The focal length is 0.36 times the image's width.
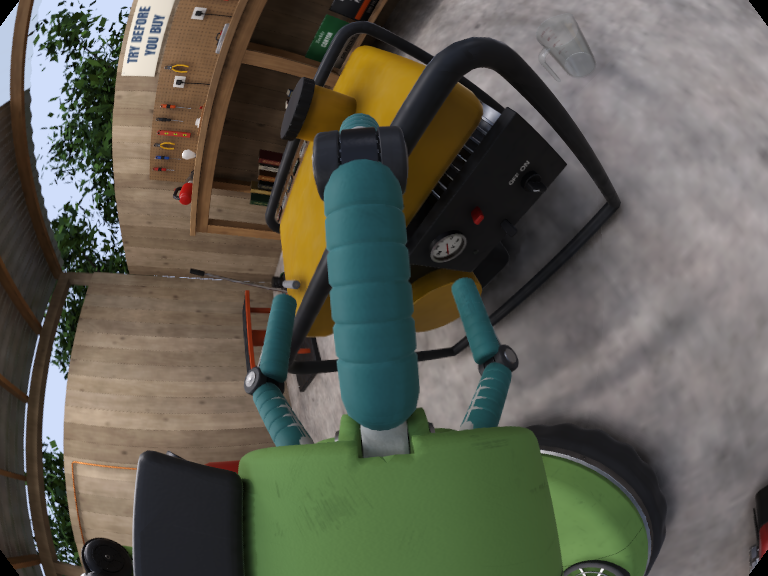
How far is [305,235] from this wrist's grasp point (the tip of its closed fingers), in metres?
0.393

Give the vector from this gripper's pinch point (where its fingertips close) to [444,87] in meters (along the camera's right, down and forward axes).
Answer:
(0.054, -0.141, 0.047)

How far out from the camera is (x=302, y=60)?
134.8 centimetres

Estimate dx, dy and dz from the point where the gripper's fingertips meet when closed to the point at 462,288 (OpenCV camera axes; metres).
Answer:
(0.048, 0.018, 0.013)

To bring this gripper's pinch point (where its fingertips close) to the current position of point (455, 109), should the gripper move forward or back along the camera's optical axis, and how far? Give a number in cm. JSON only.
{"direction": "forward", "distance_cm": 11.9}

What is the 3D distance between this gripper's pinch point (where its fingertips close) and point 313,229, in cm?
35.3

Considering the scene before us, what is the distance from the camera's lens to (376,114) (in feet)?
0.997

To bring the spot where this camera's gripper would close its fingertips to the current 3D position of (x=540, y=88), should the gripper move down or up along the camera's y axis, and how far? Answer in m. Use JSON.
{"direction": "up", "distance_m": 0.174}

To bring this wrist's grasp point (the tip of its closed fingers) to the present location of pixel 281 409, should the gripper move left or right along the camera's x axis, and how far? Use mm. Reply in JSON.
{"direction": "left", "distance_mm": 34}

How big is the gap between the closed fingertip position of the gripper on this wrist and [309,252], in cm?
35.7

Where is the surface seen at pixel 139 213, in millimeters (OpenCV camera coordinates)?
(-2172, -662, 1755)

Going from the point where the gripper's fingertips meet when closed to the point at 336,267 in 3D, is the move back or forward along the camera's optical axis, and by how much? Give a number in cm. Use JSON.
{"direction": "back", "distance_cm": 8.9}

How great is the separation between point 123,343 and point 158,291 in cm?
69.9

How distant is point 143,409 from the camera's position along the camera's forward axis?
156.9 centimetres

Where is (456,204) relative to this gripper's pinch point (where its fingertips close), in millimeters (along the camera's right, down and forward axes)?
(101, -91, 212)

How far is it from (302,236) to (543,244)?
55.0 cm

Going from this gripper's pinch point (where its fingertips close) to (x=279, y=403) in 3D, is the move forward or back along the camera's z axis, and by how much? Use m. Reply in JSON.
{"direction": "back", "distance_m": 0.028}

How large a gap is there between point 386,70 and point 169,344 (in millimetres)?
2792

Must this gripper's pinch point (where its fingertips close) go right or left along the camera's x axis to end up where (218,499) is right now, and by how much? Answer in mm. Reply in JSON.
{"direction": "left", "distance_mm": 23}

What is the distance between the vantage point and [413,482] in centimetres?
3.4
